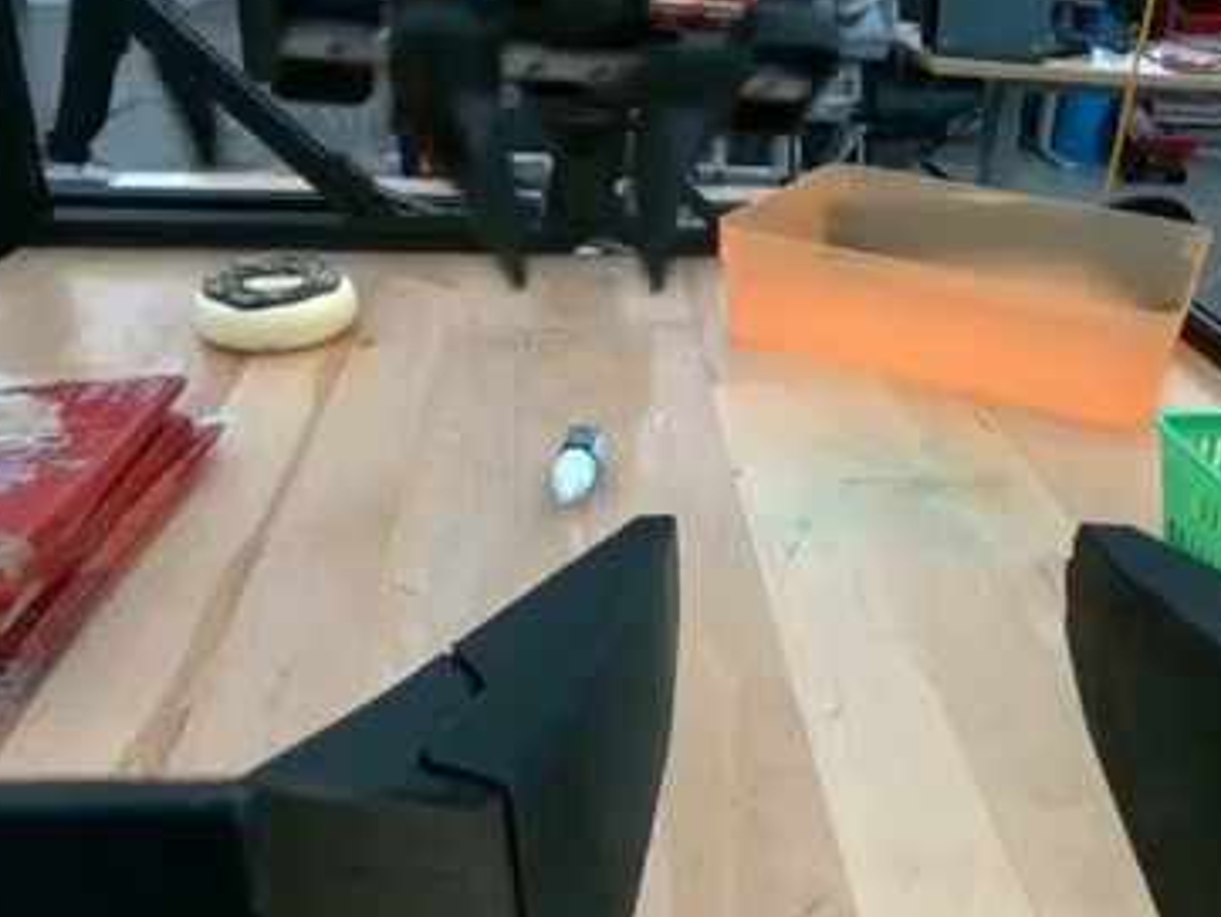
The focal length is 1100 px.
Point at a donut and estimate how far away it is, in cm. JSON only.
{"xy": [272, 302], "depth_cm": 58.6}
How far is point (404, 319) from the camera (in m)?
0.637
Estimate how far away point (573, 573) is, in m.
0.091
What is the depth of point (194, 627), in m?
0.374
